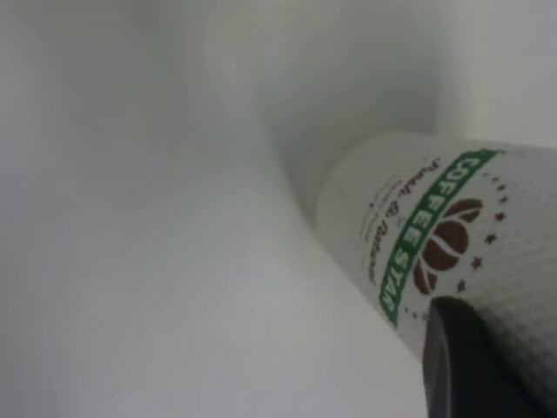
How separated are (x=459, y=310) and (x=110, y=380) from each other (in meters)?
0.193

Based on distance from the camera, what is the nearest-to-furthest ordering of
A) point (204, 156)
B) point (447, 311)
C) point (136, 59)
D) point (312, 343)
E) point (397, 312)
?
point (447, 311) < point (397, 312) < point (136, 59) < point (204, 156) < point (312, 343)

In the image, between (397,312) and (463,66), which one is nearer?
(397,312)

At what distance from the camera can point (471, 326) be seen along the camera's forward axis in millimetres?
108

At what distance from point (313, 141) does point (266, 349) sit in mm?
110

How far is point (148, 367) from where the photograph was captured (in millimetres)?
259

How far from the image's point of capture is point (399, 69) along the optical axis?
250 millimetres

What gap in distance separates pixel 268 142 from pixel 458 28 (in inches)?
4.11

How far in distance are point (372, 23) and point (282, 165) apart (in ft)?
0.245

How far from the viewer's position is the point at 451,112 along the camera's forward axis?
26.2 cm

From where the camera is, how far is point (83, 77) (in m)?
0.212

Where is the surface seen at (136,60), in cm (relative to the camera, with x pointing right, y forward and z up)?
(-5.9, 21.6, 6.2)

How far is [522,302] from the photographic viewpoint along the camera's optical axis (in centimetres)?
11.3

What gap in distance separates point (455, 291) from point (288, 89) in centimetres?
13.6

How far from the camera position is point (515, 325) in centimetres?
11.2

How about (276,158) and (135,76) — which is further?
(276,158)

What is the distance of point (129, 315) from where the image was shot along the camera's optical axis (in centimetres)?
24.8

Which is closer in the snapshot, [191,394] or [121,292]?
[121,292]

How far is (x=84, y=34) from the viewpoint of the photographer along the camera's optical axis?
20.8 centimetres

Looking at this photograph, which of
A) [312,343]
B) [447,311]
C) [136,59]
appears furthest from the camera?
[312,343]

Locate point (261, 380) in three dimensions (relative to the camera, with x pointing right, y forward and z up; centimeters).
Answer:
(-1.2, 28.1, -8.7)

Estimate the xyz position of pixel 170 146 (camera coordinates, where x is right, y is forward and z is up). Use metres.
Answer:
(-0.049, 0.231, 0.030)

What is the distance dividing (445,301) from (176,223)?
0.485 feet
